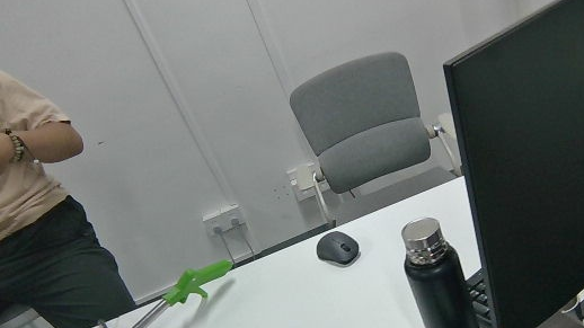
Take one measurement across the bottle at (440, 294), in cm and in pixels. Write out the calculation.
Actual size: about 6.3 cm
Endpoints: (416, 302), (465, 286)
Size in the image = sqrt((465 - 416)^2 + (302 - 286)^2) = 52 px
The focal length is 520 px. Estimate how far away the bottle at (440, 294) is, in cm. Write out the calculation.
Depth = focal length * actual size / size in the image = 520 * 6.3 / 52 = 63.0 cm
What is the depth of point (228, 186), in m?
2.325
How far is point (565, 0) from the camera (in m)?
0.428
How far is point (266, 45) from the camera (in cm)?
209.7
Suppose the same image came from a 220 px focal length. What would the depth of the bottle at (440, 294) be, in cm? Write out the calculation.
Depth = focal length * actual size / size in the image = 220 * 6.3 / 52 = 26.7 cm
